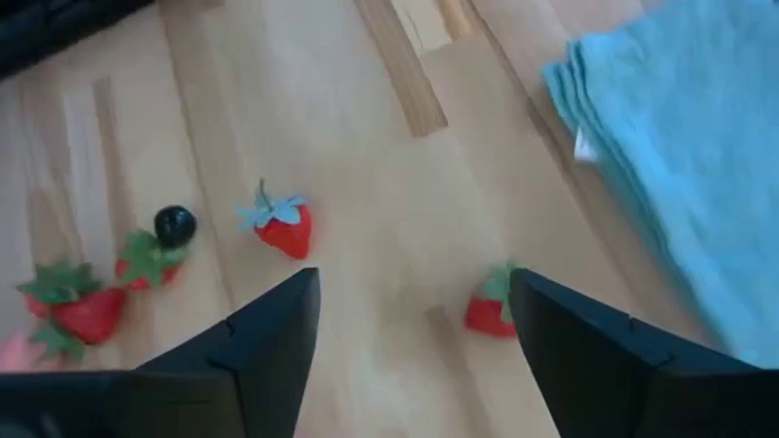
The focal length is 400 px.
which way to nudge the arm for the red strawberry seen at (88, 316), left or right left
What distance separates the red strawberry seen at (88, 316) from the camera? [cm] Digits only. 23.6
